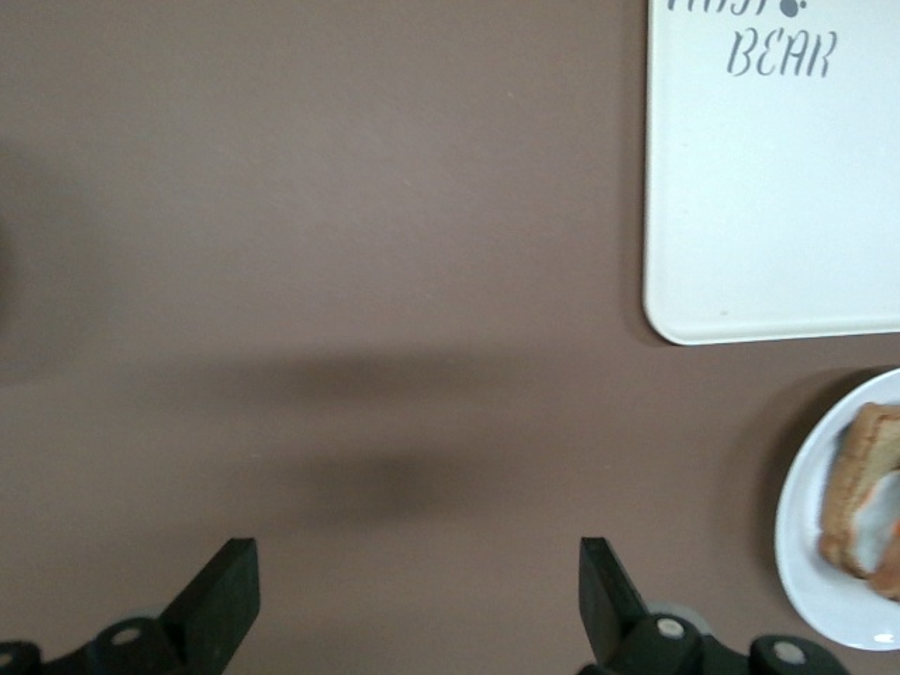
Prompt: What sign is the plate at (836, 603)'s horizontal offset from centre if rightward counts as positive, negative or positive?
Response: positive

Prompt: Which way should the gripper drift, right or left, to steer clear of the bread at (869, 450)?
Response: left

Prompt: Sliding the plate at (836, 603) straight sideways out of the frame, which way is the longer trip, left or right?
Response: left

